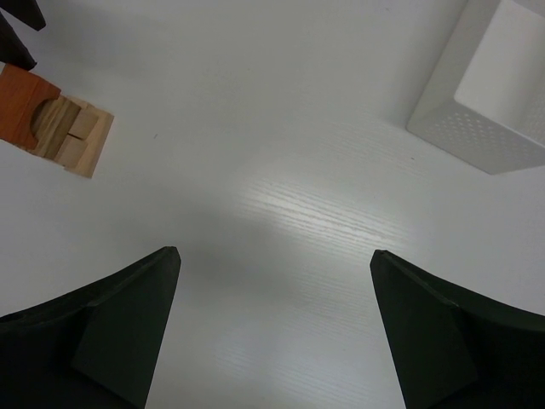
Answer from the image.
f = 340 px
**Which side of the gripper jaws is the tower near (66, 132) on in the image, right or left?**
left

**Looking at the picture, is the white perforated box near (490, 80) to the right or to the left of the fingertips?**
right

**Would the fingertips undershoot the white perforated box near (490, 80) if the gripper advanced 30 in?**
nope

